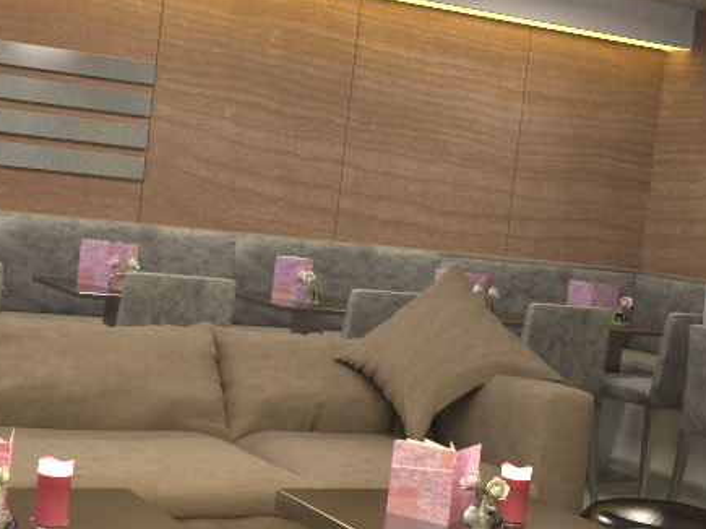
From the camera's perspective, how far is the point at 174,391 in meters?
3.83

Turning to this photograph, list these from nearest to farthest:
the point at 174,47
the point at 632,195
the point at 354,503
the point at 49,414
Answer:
1. the point at 354,503
2. the point at 49,414
3. the point at 174,47
4. the point at 632,195

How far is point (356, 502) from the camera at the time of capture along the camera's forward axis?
3221 mm

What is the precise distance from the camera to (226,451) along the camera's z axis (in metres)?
3.66

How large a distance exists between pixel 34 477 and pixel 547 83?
4.45 m

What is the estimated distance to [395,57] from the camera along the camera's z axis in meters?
6.62

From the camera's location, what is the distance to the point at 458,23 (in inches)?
267

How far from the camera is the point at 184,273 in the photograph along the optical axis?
6005mm

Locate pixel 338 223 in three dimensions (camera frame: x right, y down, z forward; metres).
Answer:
(-0.07, -0.19, 6.56)

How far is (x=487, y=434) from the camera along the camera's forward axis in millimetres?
4065

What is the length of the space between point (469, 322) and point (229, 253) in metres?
2.15

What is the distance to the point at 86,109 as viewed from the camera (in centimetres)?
590

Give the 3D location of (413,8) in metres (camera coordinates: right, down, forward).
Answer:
(0.28, -1.19, 6.64)

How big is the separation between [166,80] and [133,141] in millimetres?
304

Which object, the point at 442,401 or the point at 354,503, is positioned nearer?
the point at 354,503

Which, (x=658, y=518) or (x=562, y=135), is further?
(x=562, y=135)

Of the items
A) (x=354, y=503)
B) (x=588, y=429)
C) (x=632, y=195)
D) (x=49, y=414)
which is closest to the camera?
(x=354, y=503)

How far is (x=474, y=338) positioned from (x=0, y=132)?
2.50 metres

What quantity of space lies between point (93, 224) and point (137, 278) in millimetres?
1359

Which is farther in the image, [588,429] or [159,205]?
[159,205]

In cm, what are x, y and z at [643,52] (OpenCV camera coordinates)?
(147, -108, 736)

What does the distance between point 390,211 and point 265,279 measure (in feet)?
2.64

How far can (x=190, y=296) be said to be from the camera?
15.1 feet
